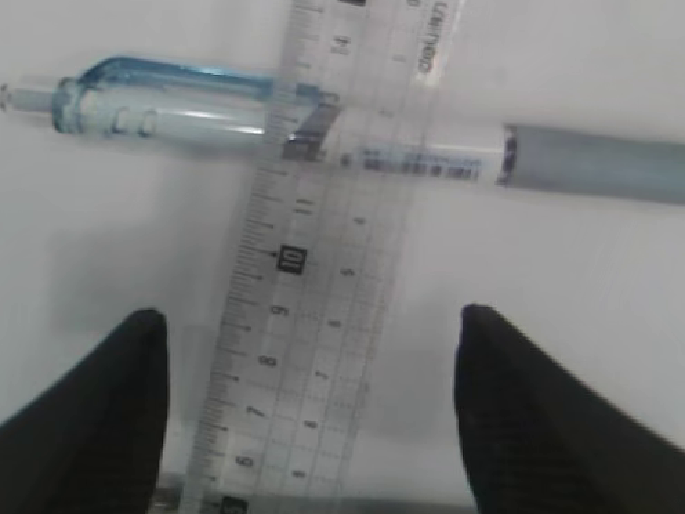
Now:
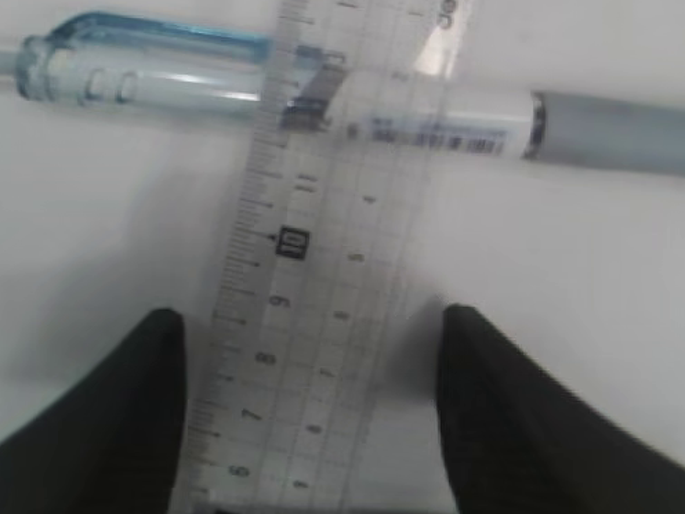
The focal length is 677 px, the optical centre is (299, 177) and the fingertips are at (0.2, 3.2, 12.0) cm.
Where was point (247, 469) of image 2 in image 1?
[252, 459]
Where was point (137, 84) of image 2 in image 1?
[157, 120]
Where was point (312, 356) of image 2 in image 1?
[308, 360]
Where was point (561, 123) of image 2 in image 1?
[531, 153]
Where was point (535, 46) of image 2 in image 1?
[508, 85]
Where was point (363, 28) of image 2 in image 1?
[354, 71]
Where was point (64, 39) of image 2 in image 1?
[93, 81]
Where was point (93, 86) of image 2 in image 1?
[118, 122]
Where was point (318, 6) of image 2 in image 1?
[314, 52]
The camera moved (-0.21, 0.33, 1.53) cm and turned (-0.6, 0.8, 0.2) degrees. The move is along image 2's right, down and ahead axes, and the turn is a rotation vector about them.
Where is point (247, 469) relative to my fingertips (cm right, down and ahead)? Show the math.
Same point in image 1: (252, 459)
Lens distortion: small, but the point shifts too little to triangulate reliably
Depth: about 12.1 cm
Right of the camera = (x - centre x) * depth / focal length = (247 - 299) * 12.1 / 677 = -0.9 cm
Down from the camera = (y - centre y) * depth / focal length = (469 - 177) * 12.1 / 677 = 5.2 cm
Offset = (right, down, depth) - fingertips = (-0.9, 5.2, 12.1) - (0.2, 3.2, 12.0) = (-1.1, 2.0, 0.1) cm
Between the fingers? no
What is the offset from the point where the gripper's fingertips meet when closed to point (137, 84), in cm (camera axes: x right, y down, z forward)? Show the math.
Same point in image 1: (157, 120)
Lens distortion: small
Corrected for the turn = (157, 120) rotated by (0.6, -0.8, -0.2) degrees = (147, 113)
Shift in y = 113 - 84 = 29 px
Pixels from centre = 113 - 177 = -64 px
Depth = (focal length * move down - pixels from centre * move ahead) / shift = (677 * 0.33 - (-64) * 1.53) / 29 = (223.41 - (-97.92)) / 29 = 321.33 / 29 = 11.1 cm
Right of the camera = (x - centre x) * depth / focal length = (137 - 299) * 11.1 / 677 = -2.7 cm
Down from the camera = (y - centre y) * depth / focal length = (84 - 177) * 11.1 / 677 = -1.5 cm
Offset = (right, down, depth) - fingertips = (-2.7, -1.5, 11.1) - (0.2, 3.2, 12.0) = (-2.9, -4.7, -0.9) cm
Between the fingers? no
